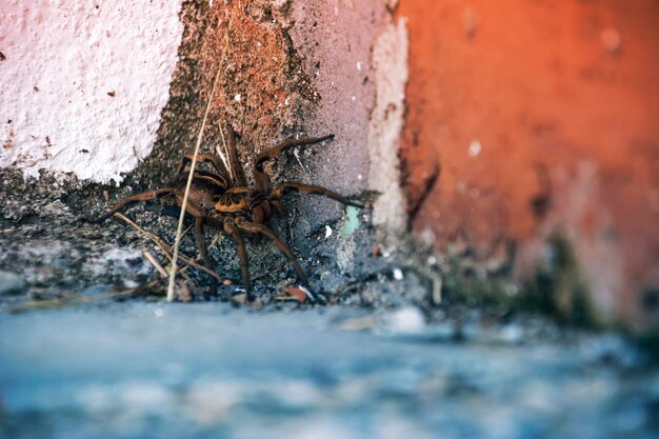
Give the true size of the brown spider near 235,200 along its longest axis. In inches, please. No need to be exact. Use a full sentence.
The physical length of the brown spider near 235,200 comes to roughly 3 inches.

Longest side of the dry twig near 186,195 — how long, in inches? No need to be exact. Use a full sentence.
The longest side of the dry twig near 186,195 is approximately 2 inches.

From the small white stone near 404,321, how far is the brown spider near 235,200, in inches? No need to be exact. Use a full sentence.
Taking depth into account, the small white stone near 404,321 and the brown spider near 235,200 are 3 inches apart.

